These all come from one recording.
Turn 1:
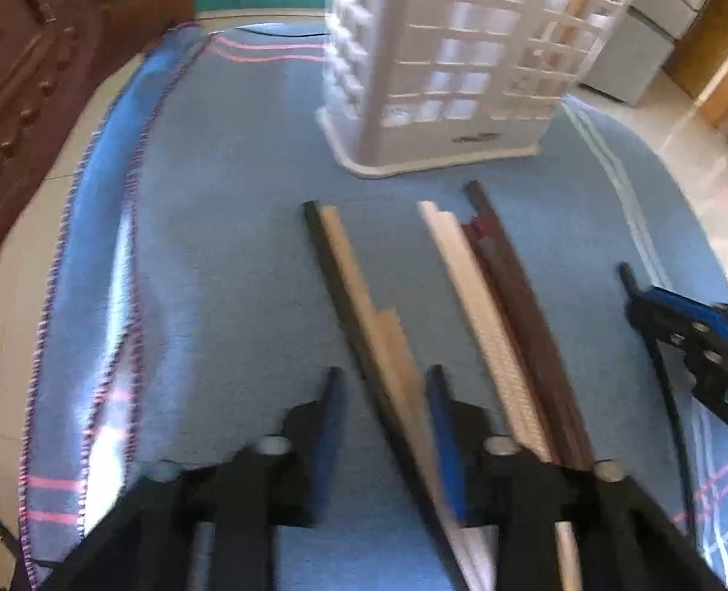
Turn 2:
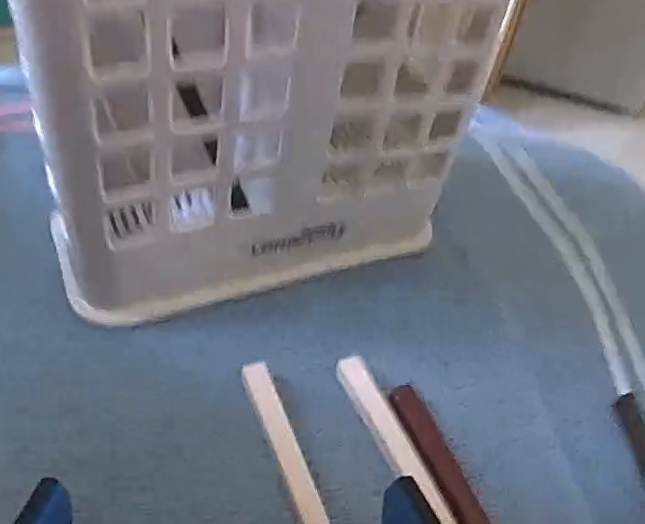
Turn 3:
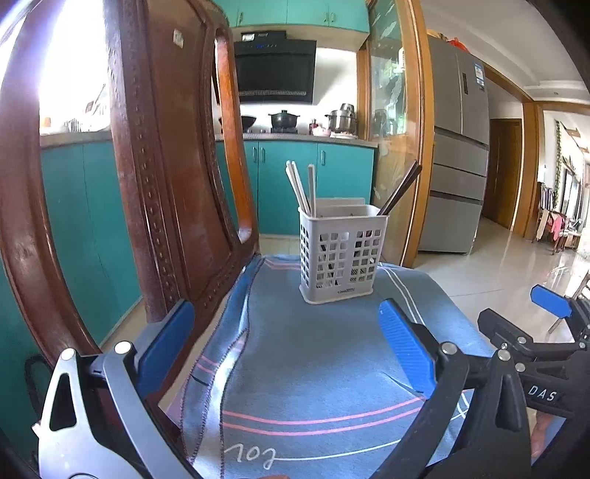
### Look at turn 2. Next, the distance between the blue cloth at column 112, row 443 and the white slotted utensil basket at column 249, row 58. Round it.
around 0.10 m

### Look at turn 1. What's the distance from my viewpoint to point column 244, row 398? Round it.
around 0.12 m

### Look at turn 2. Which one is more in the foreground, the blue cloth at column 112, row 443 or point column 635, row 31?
the blue cloth at column 112, row 443

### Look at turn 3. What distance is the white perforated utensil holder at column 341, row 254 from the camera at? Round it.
around 0.35 m

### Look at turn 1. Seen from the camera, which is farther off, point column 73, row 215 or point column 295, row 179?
point column 295, row 179

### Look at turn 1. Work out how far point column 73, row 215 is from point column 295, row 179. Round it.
around 0.11 m

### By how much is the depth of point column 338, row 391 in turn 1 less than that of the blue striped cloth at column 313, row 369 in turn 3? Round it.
0.13 m

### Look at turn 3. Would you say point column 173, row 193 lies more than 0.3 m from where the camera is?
no

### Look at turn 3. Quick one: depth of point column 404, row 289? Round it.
around 0.39 m

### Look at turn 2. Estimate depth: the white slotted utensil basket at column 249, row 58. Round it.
around 0.12 m

